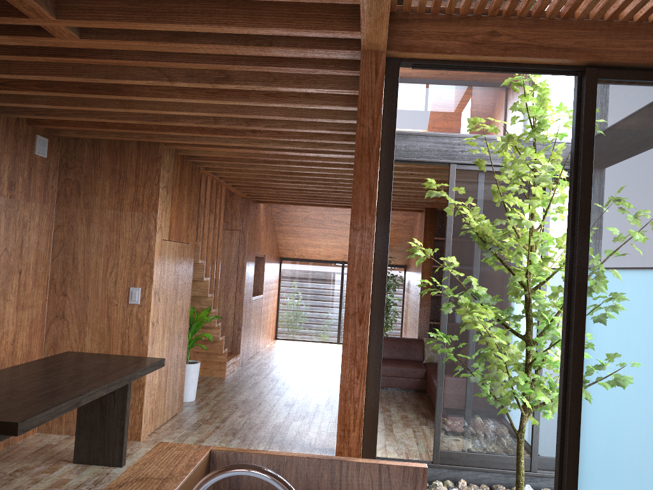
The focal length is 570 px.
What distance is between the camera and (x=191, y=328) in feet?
18.5

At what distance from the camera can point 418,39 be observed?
2.25 meters

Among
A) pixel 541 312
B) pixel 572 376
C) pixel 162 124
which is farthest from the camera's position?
pixel 162 124

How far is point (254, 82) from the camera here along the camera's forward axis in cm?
280

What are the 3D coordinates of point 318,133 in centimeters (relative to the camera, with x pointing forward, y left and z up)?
(390, 12, 79)

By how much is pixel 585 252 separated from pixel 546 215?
1.10 m

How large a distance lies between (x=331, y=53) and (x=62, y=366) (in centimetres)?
251

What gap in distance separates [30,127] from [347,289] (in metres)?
3.08

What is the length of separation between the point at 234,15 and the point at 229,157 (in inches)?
106

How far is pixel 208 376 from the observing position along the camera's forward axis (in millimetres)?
6922

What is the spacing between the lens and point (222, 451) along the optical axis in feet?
4.78

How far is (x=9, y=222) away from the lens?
3.90 m

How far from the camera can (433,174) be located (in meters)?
5.17

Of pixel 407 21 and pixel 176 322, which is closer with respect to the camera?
pixel 407 21

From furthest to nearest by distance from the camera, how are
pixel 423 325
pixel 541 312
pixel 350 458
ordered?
pixel 423 325
pixel 541 312
pixel 350 458

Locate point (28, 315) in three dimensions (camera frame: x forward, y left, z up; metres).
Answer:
(4.18, 2.27, -0.50)

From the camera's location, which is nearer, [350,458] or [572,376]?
[350,458]

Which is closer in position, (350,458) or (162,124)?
(350,458)

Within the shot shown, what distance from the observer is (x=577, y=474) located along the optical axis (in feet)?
7.11

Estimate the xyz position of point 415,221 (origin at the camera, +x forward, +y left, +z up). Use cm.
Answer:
(913, -129, 44)

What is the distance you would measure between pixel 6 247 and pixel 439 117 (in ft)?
10.7

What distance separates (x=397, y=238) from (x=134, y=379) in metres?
6.93

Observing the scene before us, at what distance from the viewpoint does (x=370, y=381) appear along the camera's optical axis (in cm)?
226
